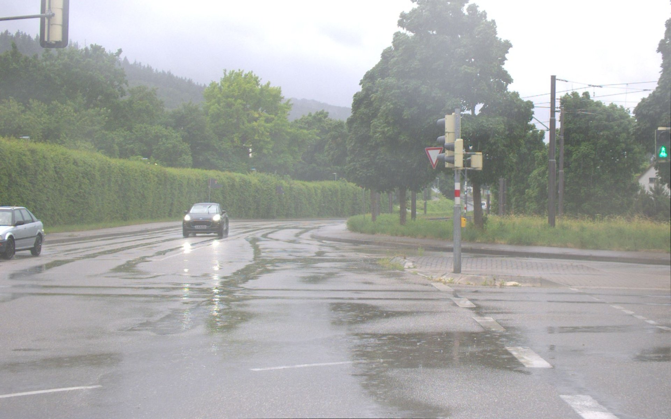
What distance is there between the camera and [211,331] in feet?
45.7

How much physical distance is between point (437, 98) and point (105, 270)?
20.3m

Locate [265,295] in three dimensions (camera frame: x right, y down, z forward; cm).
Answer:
(-107, 141, 1875)

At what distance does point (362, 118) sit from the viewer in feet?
182

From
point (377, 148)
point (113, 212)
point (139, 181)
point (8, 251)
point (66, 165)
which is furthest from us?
point (139, 181)

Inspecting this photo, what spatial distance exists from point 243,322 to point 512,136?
29.2 metres

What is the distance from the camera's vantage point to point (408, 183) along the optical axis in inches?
2133

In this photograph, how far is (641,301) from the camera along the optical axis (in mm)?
18247

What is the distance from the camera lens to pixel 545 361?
446 inches

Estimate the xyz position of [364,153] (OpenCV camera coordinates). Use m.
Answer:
(1.42, -2.33, 54.37)

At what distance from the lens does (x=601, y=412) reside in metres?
8.62

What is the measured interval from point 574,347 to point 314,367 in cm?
312

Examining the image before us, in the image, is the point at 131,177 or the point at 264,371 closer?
the point at 264,371

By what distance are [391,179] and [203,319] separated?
129 feet

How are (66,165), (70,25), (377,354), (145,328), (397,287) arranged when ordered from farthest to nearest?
(66,165) → (70,25) → (397,287) → (145,328) → (377,354)

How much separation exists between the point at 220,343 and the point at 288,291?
22.9 feet

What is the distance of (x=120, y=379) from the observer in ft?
33.2

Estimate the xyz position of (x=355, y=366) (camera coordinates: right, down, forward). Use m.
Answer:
(0.20, 1.46, 10.87)

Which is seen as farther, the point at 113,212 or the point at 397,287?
the point at 113,212

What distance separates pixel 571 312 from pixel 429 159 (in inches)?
1078

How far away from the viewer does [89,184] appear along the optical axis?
62930 mm

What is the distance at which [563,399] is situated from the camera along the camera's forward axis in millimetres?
9146

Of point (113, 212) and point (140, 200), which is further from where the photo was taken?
point (140, 200)
